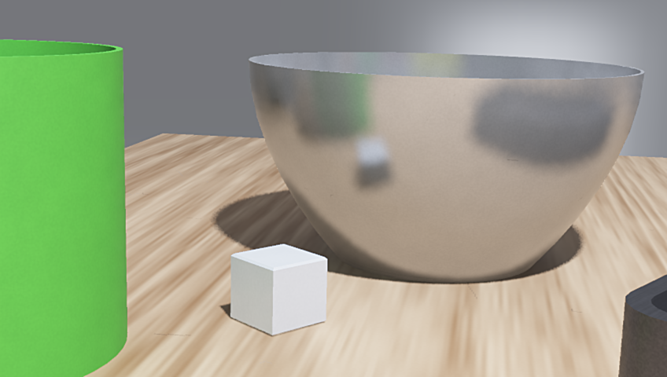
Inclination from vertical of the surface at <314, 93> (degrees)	5 degrees
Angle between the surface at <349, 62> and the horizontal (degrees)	86 degrees
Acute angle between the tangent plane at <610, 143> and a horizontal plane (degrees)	71 degrees
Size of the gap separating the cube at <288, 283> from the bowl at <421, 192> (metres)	0.03 m
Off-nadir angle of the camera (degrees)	79 degrees
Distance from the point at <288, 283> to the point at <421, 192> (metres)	0.06 m
